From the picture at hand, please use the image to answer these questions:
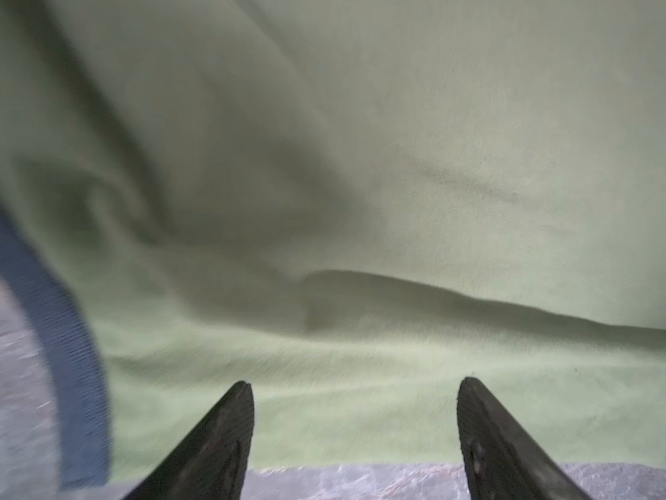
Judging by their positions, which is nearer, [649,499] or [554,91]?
[554,91]

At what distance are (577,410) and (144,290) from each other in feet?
0.87

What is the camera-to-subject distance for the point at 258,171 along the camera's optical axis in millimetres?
135

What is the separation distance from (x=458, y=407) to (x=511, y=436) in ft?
0.09

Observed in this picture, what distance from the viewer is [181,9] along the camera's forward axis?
116 millimetres

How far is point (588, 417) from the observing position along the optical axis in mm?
205

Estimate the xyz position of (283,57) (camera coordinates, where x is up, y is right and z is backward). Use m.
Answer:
(0.074, -0.020, -0.124)

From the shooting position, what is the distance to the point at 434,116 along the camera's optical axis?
0.14 m

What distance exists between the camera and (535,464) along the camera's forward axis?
6.4 cm

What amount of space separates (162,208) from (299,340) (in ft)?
0.27

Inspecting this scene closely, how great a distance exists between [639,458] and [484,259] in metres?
0.22

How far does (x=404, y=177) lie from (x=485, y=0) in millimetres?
81

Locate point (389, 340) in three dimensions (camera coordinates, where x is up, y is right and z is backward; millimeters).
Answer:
(-44, 30, -166)

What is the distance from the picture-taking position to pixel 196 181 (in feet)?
0.44

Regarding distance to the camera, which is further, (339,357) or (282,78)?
(339,357)

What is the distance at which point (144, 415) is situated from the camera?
0.513 ft

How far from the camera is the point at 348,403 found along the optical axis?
173 mm

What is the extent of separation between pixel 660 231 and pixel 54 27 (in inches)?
12.19

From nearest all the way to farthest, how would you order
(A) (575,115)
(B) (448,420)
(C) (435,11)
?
(C) (435,11) < (A) (575,115) < (B) (448,420)

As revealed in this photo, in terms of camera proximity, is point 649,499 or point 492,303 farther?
point 649,499

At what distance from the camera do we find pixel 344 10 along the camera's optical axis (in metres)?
0.12

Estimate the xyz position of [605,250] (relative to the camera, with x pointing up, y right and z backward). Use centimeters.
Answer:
(0.0, 15.8, -16.8)

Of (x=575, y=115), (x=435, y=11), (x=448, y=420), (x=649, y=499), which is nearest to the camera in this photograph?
(x=435, y=11)
